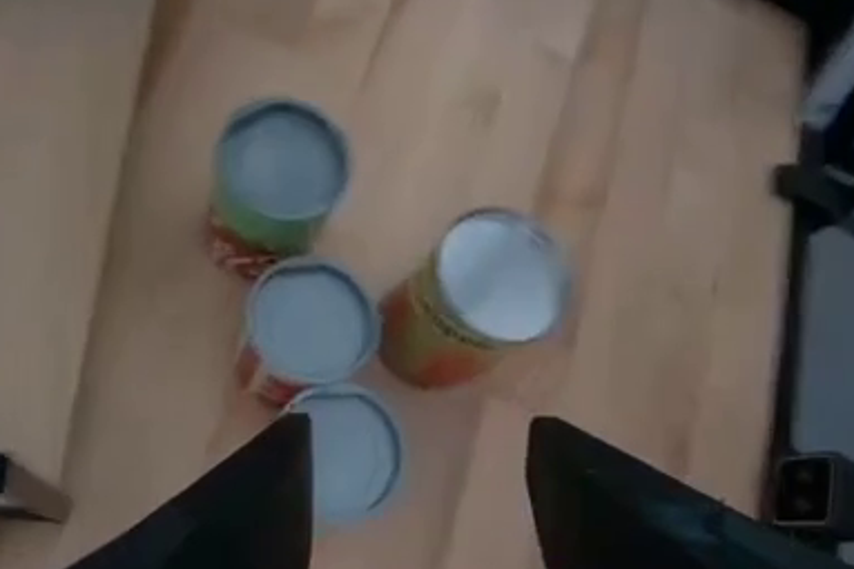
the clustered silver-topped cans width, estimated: 3 inches
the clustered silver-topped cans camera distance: 14 inches
